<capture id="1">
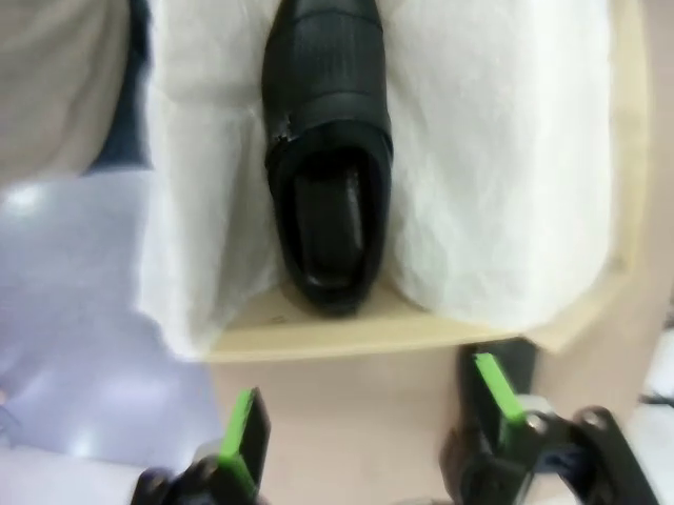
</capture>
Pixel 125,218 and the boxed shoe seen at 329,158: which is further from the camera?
pixel 125,218
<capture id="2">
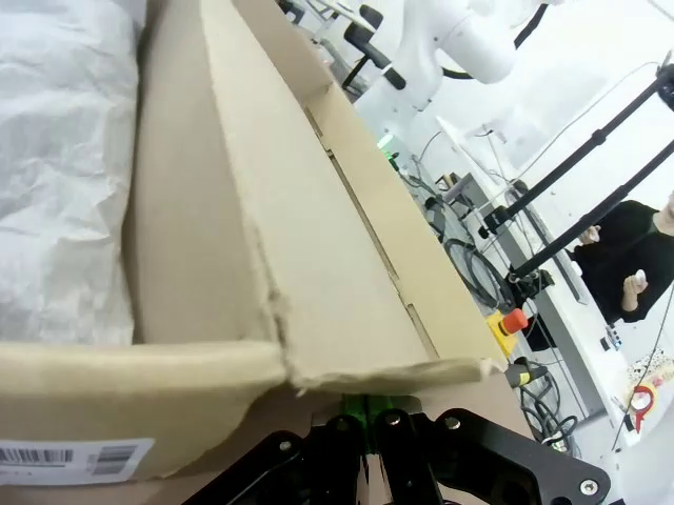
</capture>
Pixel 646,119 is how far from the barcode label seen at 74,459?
roughly 2912 millimetres
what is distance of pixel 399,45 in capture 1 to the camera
roughly 204 millimetres
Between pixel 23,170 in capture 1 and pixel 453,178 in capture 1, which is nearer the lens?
pixel 453,178 in capture 1
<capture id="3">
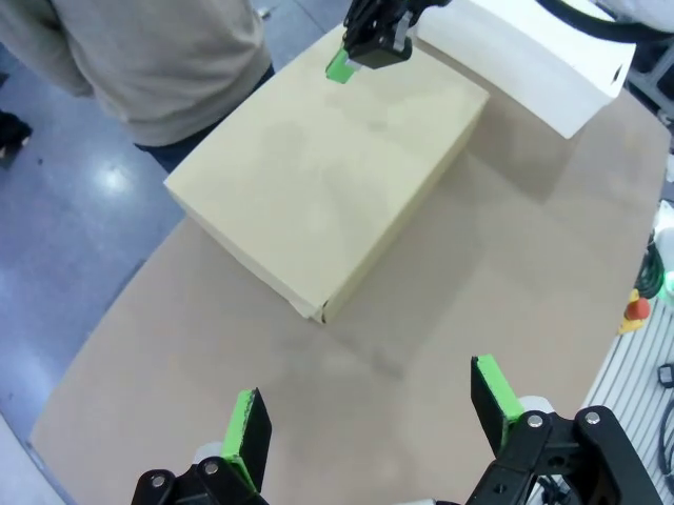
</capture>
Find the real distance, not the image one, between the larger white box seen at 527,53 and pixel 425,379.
roughly 507 millimetres
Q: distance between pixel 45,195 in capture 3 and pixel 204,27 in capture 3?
roughly 1559 millimetres
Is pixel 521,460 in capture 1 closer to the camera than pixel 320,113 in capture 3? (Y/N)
Y
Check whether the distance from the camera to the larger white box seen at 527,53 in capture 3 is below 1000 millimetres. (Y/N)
Y
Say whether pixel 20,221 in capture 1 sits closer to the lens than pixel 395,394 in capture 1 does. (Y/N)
N
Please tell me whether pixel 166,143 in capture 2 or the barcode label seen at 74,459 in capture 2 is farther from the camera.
pixel 166,143 in capture 2
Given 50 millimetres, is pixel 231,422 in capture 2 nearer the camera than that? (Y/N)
N
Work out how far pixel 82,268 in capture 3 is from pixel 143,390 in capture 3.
roughly 1220 millimetres
